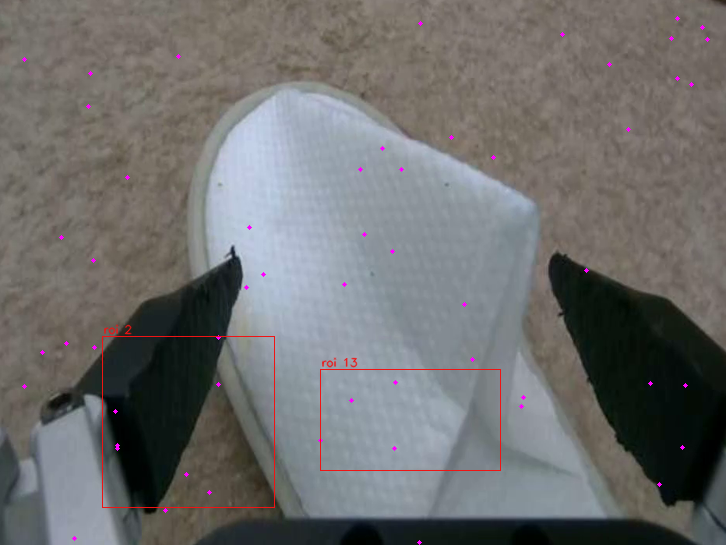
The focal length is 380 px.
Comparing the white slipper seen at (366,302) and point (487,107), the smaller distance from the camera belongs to the white slipper seen at (366,302).
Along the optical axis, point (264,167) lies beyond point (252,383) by 2.2 cm.
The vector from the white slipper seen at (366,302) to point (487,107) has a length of 13.4 cm.
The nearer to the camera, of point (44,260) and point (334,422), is point (334,422).
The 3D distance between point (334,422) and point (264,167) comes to 8.3 cm.
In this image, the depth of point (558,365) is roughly 15.4 cm.
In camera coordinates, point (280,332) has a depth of 13.7 cm.
